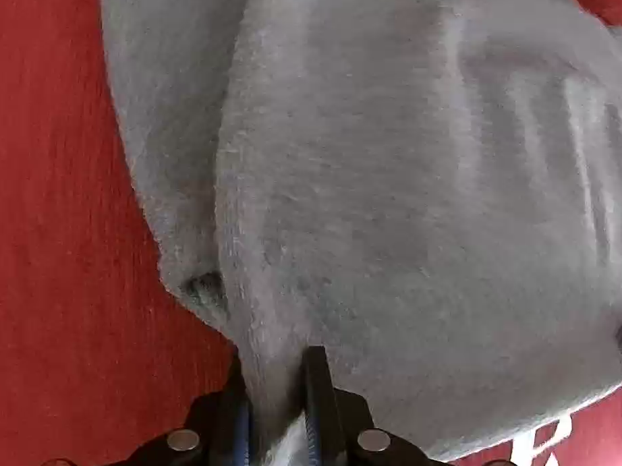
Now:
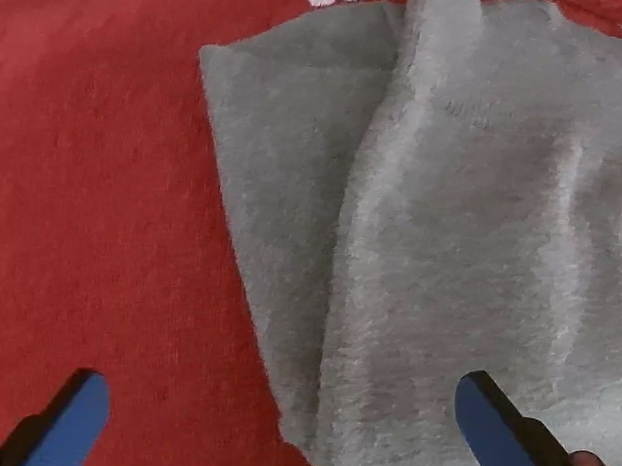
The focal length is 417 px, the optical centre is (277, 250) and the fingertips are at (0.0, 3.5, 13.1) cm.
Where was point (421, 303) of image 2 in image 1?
[317, 115]
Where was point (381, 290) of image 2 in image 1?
[277, 94]
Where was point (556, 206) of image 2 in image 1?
[445, 52]
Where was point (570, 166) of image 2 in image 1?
[456, 27]
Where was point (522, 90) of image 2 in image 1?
out of view
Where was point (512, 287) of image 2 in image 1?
[409, 110]
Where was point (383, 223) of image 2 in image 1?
[276, 38]
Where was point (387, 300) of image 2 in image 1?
[283, 104]
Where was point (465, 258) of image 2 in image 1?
[359, 81]
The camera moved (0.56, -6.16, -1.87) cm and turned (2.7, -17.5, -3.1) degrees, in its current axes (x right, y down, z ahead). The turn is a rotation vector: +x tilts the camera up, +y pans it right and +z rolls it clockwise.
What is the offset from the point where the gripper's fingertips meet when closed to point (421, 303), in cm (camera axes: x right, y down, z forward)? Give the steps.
In image 1: (317, 115)
Lens distortion: small
Corrected for the turn = (317, 115) rotated by (-2.7, 17.5, 3.1) degrees = (460, 132)
Parallax in y = 132 - 303 = -171 px
Pixels from centre = 132 - 250 = -118 px
Depth = (focal length * move down - pixels from centre * move ahead) / parallax = (417 * (-6.16) - (-118) * (-1.87)) / (-171) = (-2568.72 - 220.66) / (-171) = -2789.38 / (-171) = 16.3 cm
Right of the camera ~ 5.9 cm
Down from the camera ~ 2.2 cm
Offset = (right, down, depth) - fingertips = (5.9, 2.2, 16.3) - (0.0, 3.5, 13.1) = (5.9, -1.3, 3.2) cm
Would the fingertips close on that exact spot? no
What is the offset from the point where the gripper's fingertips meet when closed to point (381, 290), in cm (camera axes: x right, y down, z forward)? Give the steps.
In image 1: (277, 94)
Lens distortion: small
Corrected for the turn = (277, 94) rotated by (-2.7, 17.5, 3.1) degrees = (416, 113)
Parallax in y = 113 - 290 = -177 px
Pixels from centre = 113 - 250 = -137 px
Depth = (focal length * move down - pixels from centre * move ahead) / parallax = (417 * (-6.16) - (-137) * (-1.87)) / (-177) = (-2568.72 - 256.19) / (-177) = -2824.91 / (-177) = 16.0 cm
Right of the camera = (x - centre x) * depth / focal length = (381 - 277) * 16.0 / 417 = 4.0 cm
Down from the camera = (y - centre y) * depth / focal length = (290 - 250) * 16.0 / 417 = 1.5 cm
Offset = (right, down, depth) - fingertips = (4.0, 1.5, 16.0) - (0.0, 3.5, 13.1) = (4.0, -2.0, 2.9) cm
Would the fingertips close on that exact spot? no
